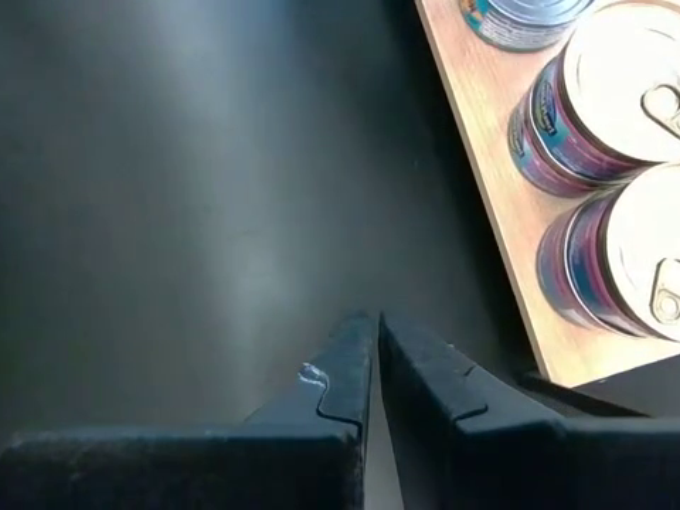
[INFO] the point at (425, 149) depth estimate: 0.345m.
[INFO] distance from camera to the point at (432, 129): 0.347m.
[INFO] the point at (458, 363) depth estimate: 0.075m.
[INFO] 3D distance between the point at (3, 428) and the point at (425, 149): 0.358m.
[INFO] depth at the point at (174, 298): 0.326m.
[INFO] the point at (20, 184) distance from viewpoint: 0.335m.
[INFO] the point at (3, 428) depth estimate: 0.310m.
[INFO] distance from camera to the point at (475, 136): 0.303m.
